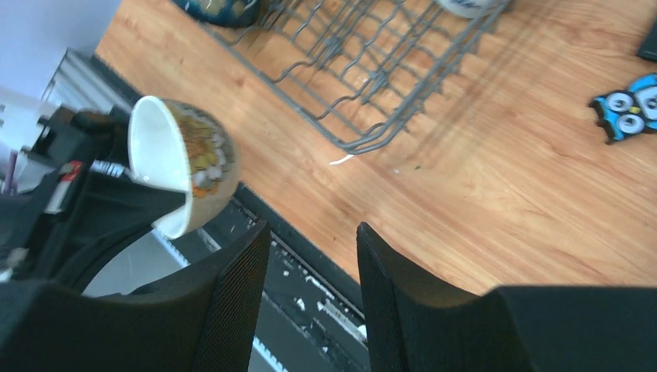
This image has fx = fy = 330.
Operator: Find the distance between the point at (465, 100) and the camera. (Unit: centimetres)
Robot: 38 centimetres
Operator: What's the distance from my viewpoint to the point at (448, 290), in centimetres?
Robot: 8 centimetres
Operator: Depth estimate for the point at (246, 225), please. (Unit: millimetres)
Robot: 475 millimetres
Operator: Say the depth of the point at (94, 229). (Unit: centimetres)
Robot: 26 centimetres
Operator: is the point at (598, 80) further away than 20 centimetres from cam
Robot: yep
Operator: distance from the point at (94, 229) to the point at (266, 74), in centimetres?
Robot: 32 centimetres
